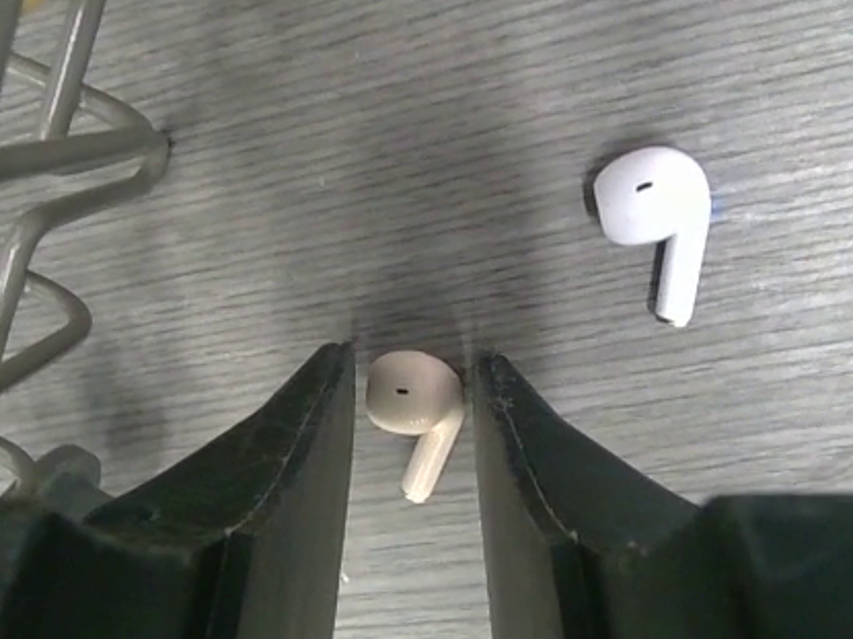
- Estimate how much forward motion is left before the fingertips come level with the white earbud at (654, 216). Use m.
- About 0.007 m
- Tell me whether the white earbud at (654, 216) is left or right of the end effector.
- Right
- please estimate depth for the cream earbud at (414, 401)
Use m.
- About 0.148 m
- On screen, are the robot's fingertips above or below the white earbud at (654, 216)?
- Below
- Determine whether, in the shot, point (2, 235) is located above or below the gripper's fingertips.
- Above
